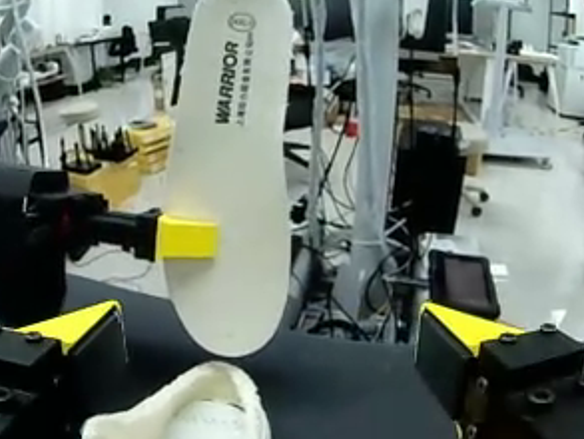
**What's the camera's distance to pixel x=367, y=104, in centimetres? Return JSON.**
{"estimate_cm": 95.1}

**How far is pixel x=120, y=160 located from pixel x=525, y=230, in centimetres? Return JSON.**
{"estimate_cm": 233.6}

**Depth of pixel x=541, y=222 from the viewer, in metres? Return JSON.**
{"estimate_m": 2.147}

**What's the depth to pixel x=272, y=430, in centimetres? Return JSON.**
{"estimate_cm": 28.6}

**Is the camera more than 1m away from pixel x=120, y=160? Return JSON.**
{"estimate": true}

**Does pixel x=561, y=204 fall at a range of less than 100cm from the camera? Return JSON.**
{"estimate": false}

